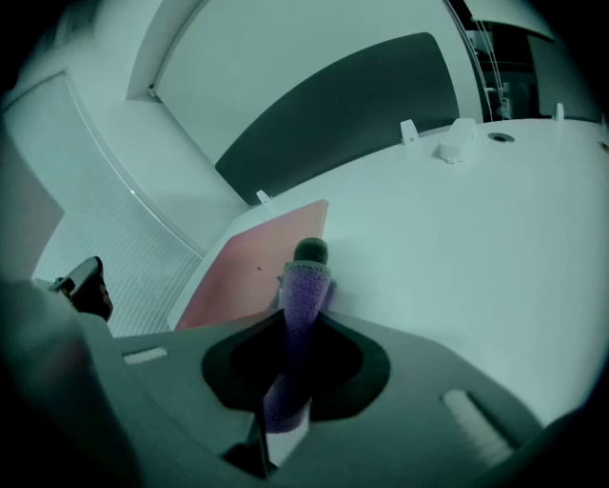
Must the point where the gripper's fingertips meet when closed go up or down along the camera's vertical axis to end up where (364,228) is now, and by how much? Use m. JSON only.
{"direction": "up", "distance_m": 0.071}

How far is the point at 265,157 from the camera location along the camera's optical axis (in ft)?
1.462

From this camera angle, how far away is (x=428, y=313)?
0.321 ft

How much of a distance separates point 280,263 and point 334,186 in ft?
0.759

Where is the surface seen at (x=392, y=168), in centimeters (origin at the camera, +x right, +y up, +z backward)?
(19.2, 15.3, -25.9)

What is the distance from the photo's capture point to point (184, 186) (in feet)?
1.986

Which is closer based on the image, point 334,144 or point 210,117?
point 334,144

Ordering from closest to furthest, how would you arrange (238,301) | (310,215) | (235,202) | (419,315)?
(419,315)
(238,301)
(310,215)
(235,202)

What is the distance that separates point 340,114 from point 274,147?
0.722ft

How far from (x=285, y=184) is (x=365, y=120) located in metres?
0.330

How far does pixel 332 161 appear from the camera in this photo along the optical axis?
0.403 metres

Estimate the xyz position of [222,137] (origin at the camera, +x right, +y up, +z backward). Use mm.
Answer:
(-432, 554, -622)

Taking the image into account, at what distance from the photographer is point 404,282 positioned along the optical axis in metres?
0.129

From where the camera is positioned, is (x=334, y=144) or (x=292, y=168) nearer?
(x=334, y=144)

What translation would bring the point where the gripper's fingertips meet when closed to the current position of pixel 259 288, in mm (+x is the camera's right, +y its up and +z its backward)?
(-73, -36, -149)

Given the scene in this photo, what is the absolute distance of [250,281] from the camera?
0.935 feet

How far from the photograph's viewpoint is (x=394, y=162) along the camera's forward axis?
26.7cm

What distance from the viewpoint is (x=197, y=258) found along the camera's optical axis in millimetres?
657

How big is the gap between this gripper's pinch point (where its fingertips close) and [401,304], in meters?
0.105

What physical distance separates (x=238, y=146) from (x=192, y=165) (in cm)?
45.6

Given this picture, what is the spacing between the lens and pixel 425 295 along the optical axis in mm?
109

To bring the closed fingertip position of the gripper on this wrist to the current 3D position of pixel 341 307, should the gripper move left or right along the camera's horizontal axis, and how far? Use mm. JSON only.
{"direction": "right", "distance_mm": 52}

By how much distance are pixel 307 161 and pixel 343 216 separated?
274 millimetres

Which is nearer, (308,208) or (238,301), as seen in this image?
(238,301)

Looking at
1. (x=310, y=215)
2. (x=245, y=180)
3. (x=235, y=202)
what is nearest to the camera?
(x=310, y=215)

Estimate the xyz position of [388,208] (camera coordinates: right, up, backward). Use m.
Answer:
(0.136, 0.050, -0.204)

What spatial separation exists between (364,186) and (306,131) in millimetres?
242
